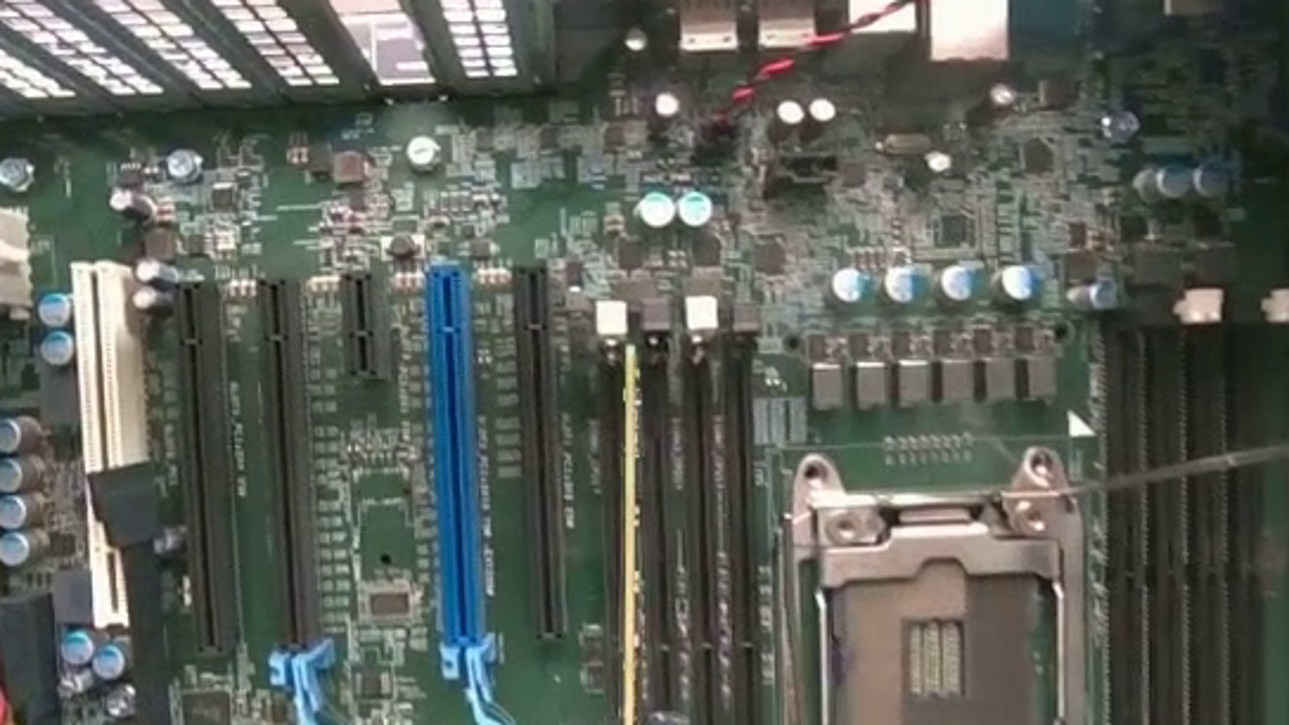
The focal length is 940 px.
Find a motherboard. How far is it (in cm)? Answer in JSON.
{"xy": [887, 302], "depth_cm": 22.4}
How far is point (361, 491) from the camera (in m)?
0.231
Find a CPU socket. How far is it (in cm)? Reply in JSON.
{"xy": [951, 591], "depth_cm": 22.9}
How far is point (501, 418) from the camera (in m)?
0.231
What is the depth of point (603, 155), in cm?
22.8
